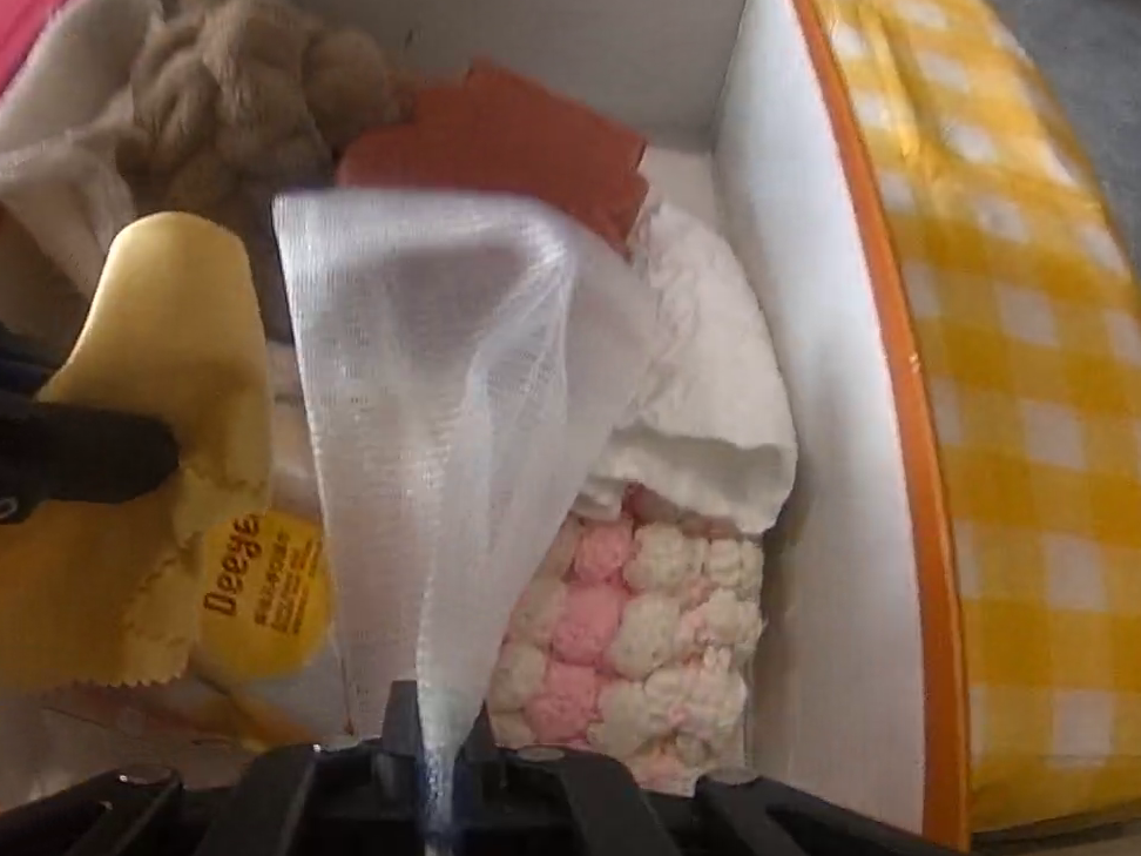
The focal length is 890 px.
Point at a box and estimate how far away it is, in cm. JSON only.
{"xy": [841, 98], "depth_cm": 19.6}
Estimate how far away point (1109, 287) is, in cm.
31.4
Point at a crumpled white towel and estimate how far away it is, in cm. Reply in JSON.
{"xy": [701, 379], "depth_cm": 22.2}
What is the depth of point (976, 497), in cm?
27.0
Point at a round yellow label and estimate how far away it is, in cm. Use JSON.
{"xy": [265, 584], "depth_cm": 20.7}
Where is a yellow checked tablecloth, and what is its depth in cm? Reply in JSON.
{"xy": [1041, 275], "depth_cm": 31.4}
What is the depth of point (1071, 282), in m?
0.31
